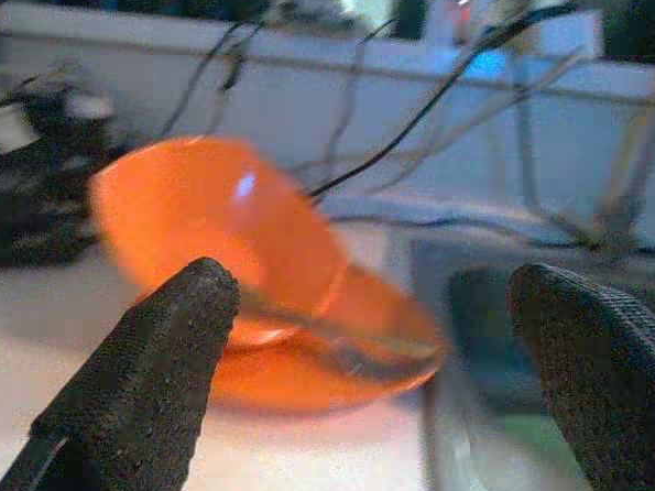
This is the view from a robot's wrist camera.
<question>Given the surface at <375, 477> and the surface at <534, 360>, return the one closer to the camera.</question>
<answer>the surface at <534, 360></answer>
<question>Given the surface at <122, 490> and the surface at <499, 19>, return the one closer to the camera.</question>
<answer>the surface at <122, 490></answer>
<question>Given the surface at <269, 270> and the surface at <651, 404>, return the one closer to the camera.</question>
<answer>the surface at <651, 404></answer>
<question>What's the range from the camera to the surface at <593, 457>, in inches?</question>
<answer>2.8 in</answer>
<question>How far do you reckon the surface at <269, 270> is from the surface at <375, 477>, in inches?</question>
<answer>8.2 in</answer>
